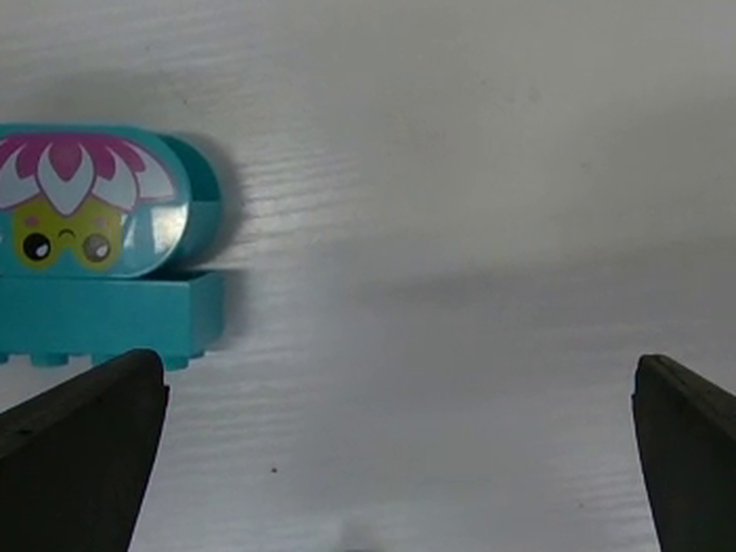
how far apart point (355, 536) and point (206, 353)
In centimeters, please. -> Estimated: 6.9 cm.
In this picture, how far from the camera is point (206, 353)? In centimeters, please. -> Roughly 24.2 cm from the viewpoint.
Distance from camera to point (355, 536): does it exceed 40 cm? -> no
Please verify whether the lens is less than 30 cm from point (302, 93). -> yes
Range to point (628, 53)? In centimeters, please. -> Close to 22.5 cm.
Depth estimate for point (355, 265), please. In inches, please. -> Point (355, 265) sits about 9.3 in away.
